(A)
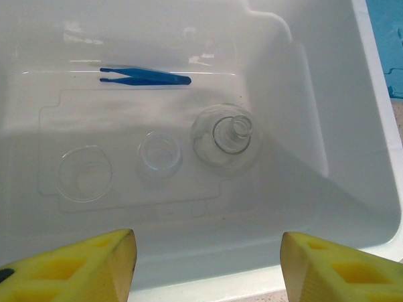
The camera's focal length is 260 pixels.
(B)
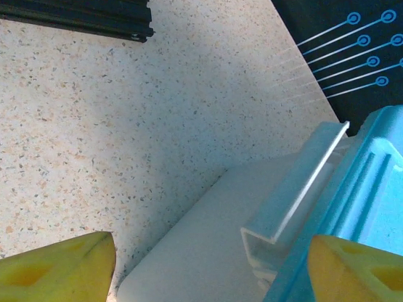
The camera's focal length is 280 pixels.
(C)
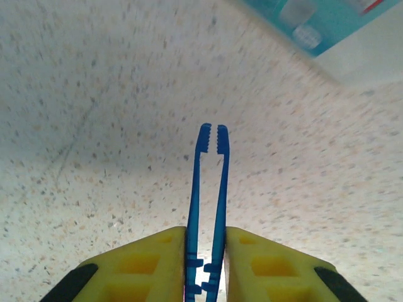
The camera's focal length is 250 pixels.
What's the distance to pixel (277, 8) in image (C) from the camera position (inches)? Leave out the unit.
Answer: 6.1
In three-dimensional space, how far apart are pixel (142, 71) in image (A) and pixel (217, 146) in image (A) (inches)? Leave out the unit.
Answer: 5.3
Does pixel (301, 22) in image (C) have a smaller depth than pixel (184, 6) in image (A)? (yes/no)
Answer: Yes.
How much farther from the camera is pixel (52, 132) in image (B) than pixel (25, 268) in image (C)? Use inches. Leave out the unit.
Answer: 1.9
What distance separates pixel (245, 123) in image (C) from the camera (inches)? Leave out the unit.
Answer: 7.3
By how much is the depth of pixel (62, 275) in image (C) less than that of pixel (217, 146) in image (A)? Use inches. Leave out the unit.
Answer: 3.4
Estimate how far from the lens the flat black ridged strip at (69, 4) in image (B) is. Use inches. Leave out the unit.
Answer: 9.0
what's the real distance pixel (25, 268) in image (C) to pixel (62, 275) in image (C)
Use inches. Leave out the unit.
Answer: 1.0
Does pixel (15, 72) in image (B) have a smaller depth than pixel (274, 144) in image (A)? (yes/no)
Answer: Yes.
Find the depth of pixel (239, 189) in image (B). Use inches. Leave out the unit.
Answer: 10.6
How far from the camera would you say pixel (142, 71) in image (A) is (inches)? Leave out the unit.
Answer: 12.2
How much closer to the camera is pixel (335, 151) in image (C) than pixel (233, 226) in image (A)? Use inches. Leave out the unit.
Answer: 4.5
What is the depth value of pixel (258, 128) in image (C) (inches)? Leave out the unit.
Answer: 7.4
